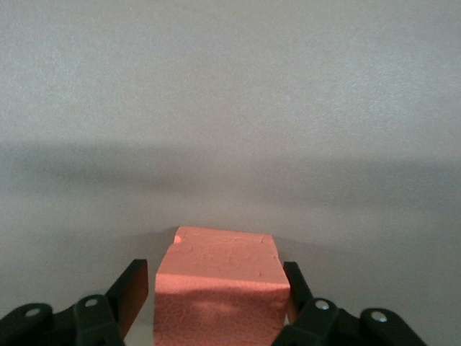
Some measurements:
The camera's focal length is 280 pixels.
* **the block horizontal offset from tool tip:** right 0.7 cm
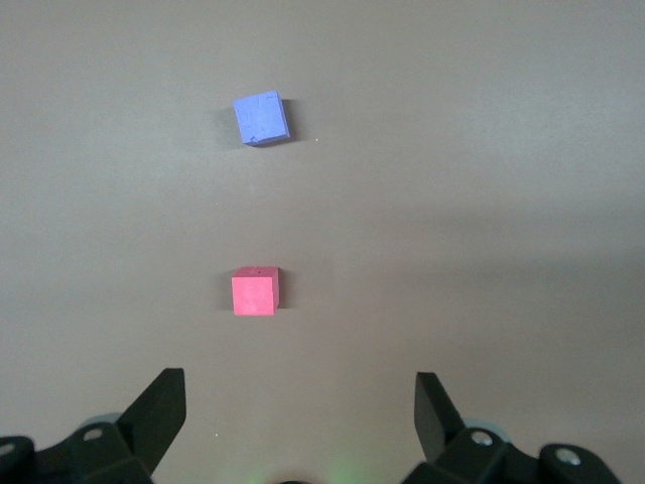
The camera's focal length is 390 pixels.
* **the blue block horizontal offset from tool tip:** left 7.8 cm
